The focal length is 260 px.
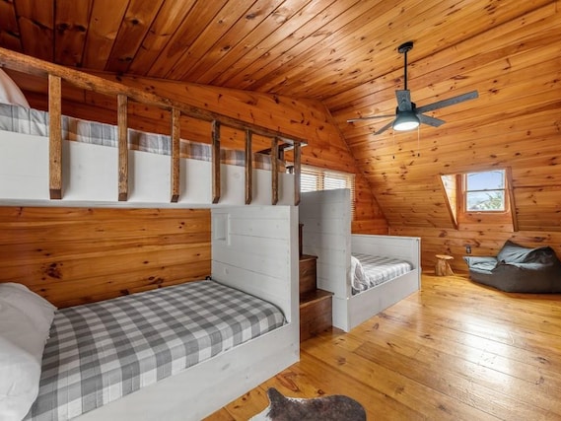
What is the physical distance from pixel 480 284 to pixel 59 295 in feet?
15.7

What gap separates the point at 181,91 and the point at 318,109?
6.51 ft

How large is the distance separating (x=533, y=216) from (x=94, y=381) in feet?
16.9

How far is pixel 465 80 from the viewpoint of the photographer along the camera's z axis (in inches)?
107

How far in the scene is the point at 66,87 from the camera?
77.7 inches

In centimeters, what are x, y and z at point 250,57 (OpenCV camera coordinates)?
(-24, -124, 212)

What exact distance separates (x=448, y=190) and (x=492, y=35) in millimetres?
2656

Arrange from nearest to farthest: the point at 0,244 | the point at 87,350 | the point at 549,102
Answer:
the point at 87,350 → the point at 0,244 → the point at 549,102

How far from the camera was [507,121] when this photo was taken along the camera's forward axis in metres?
2.96

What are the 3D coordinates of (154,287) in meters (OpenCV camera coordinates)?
(-1.12, 0.68, 2.33)

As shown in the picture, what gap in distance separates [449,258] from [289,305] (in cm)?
346

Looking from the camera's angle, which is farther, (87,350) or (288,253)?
(288,253)

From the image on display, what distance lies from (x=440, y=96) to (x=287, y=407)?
11.0 feet

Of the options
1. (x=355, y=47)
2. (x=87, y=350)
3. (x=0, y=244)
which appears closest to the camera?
(x=87, y=350)

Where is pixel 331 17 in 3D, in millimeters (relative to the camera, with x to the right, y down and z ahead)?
(344, -1293, 1741)

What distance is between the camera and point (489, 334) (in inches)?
86.6

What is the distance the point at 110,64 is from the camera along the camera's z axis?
6.54 feet

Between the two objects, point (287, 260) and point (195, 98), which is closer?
point (287, 260)

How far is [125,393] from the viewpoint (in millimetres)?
1154

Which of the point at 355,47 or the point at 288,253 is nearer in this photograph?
the point at 288,253

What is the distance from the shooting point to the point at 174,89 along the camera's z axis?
7.88 feet

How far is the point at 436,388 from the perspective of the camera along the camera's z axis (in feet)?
5.10

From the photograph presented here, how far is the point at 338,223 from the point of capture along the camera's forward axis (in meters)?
2.39
